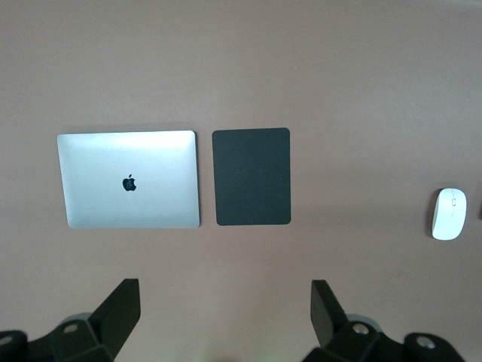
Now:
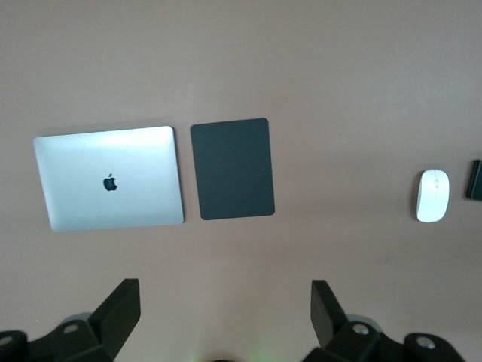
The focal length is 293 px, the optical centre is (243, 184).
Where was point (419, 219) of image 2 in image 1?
[434, 236]
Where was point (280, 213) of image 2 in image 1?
[295, 223]
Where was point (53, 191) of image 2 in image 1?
[73, 188]
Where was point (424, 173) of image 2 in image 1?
[441, 191]
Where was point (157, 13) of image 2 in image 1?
[187, 20]
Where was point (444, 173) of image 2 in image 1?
[462, 193]
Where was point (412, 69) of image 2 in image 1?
[435, 87]
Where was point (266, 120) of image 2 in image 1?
[287, 130]
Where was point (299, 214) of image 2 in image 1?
[314, 225]
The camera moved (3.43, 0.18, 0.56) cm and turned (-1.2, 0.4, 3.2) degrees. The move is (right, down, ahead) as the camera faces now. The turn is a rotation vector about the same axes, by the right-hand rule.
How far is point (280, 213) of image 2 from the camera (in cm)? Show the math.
Match in image 1: (295, 223)
Lens distortion: small
Without the rotation = (295, 223) rotated by (1.2, -0.4, -3.2) degrees = (295, 214)
Disparity in x = 295 - 280 = 15 px
Pixels from centre = 295 - 243 = 52 px
Depth = (focal length × move right - pixels from centre × move ahead) / disparity = (293 × 3.43 - 52 × 0.56) / 15 = (1004.99 - 29.12) / 15 = 975.87 / 15 = 65.1 cm
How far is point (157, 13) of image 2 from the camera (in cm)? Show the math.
Match in image 1: (187, 20)
Lens distortion: small
Without the rotation = (187, 20) rotated by (1.2, -0.4, -3.2) degrees = (175, 15)
Disparity in x = 175 - 157 = 18 px
Pixels from centre = 175 - 243 = -68 px
Depth = (focal length × move right - pixels from centre × move ahead) / disparity = (293 × 3.43 - (-68) × 0.56) / 18 = (1004.99 - (-38.08)) / 18 = 1043.07 / 18 = 57.9 cm
